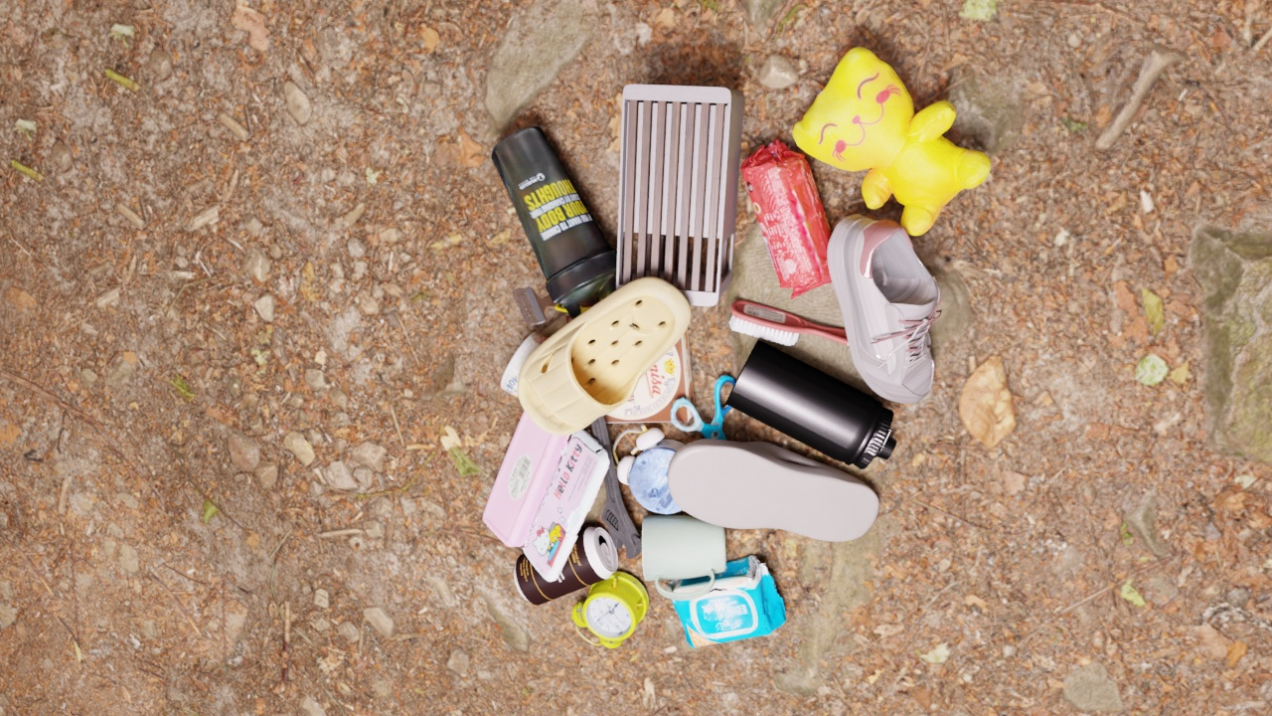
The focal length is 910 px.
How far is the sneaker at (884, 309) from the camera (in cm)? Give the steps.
Opposite edges: (867, 217), (916, 403)
Actual size across the view: about 20.9 cm
Apparent size = sqrt((916 - 867)^2 + (403 - 217)^2) = 192 px
Distance from the camera = focal length * actual size / apparent size = 910 * 20.9 / 192 = 99.1 cm
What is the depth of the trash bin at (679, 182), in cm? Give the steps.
Opposite edges: (705, 86), (694, 305)
Actual size across the view: about 24.7 cm
Apparent size = sqrt((705 - 694)^2 + (305 - 86)^2) = 219 px
Distance from the camera = focal length * actual size / apparent size = 910 * 24.7 / 219 = 102.6 cm
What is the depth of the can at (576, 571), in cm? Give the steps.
Opposite edges: (517, 590), (615, 545)
Actual size across the view: about 14.3 cm
Apparent size = sqrt((615 - 517)^2 + (590 - 545)^2) = 108 px
Distance from the camera = focal length * actual size / apparent size = 910 * 14.3 / 108 = 120.5 cm
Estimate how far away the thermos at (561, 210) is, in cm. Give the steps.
Opposite edges: (522, 129), (594, 302)
Actual size across the view: about 22.1 cm
Apparent size = sqrt((594 - 522)^2 + (302 - 129)^2) = 187 px
Distance from the camera = focal length * actual size / apparent size = 910 * 22.1 / 187 = 107.5 cm
